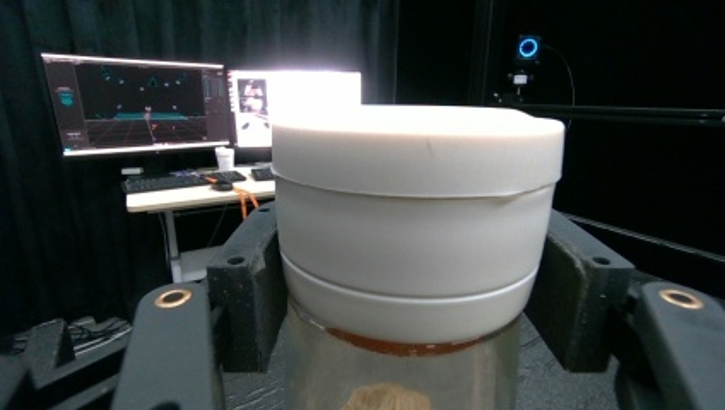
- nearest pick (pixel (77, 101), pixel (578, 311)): pixel (578, 311)
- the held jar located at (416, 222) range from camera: 59 mm
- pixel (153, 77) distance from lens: 1486 mm
